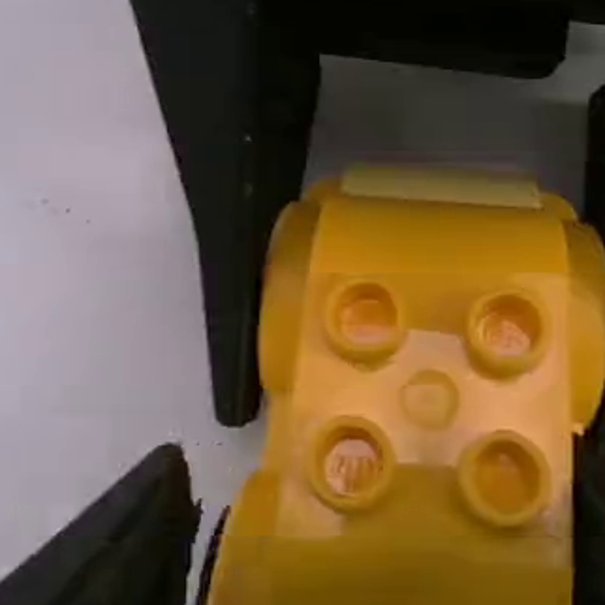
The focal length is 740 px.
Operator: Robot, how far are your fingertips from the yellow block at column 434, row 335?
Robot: Approx. 21 millimetres.
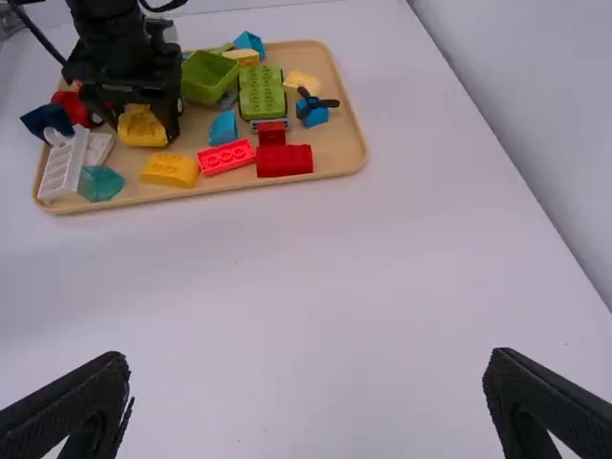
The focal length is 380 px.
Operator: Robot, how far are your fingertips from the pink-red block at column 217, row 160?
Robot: Approx. 372 millimetres.
